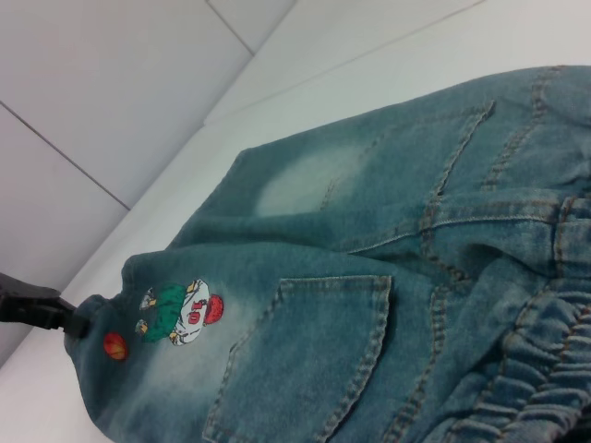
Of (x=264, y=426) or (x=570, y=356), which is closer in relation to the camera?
(x=570, y=356)

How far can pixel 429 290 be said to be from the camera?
0.986ft

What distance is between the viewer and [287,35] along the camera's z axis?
3.368 ft

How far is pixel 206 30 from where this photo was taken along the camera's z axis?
104.8 centimetres

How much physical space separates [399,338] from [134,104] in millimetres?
804

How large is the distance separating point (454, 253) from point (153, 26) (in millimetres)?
851

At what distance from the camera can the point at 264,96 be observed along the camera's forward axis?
2.809ft

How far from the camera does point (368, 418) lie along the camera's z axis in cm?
27.4

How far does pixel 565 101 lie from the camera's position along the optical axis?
0.328 meters

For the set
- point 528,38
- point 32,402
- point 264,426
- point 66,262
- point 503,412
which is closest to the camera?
point 503,412

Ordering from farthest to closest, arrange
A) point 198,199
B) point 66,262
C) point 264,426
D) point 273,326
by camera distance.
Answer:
1. point 66,262
2. point 198,199
3. point 273,326
4. point 264,426

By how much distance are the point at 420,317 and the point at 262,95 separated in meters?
0.635

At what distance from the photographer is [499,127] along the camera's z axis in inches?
14.31

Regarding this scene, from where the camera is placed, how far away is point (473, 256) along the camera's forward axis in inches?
11.37

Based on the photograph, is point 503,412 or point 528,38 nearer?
point 503,412

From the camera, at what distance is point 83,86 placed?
3.029ft

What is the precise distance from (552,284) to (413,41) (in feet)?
1.319

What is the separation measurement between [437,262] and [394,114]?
0.699ft

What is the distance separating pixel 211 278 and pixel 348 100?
0.252m

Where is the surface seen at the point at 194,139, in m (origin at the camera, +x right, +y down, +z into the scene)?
(-0.186, -0.146, 0.981)

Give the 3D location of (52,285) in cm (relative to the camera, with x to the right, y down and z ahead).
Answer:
(-39.5, 10.0, 89.8)

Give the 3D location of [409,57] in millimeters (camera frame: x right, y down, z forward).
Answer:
(109, -166, 564)

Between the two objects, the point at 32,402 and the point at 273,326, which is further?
the point at 32,402
